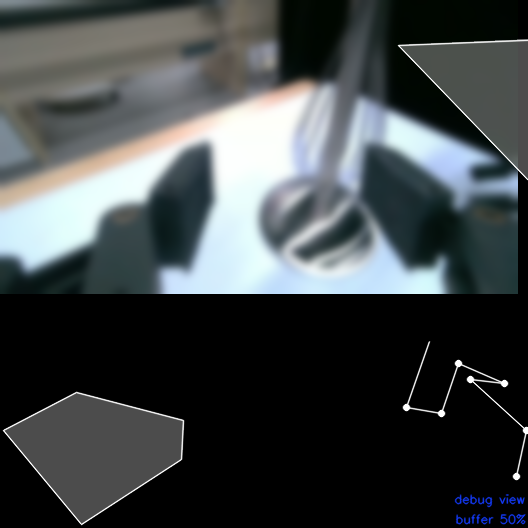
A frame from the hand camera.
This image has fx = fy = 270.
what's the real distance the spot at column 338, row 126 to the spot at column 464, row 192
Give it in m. Taking depth into account, the spot at column 338, row 126 and the spot at column 464, row 192 are 0.262 m apart.
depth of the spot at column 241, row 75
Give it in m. The distance from the camera to the spot at column 241, row 75 is 1.766 m.
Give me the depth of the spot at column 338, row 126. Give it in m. In this image, the depth of the spot at column 338, row 126 is roughly 0.253 m.
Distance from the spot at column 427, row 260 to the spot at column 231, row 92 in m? The segment joining the spot at column 231, row 92 and the spot at column 427, row 260 has a length of 1.917 m.
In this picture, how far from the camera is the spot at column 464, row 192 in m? The z-distance from the camera to the spot at column 464, row 192 is 0.374 m.
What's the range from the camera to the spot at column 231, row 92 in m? The spot at column 231, row 92 lies at roughly 1.926 m from the camera.
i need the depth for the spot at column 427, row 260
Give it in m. The z-distance from the camera to the spot at column 427, row 260 is 0.074 m.
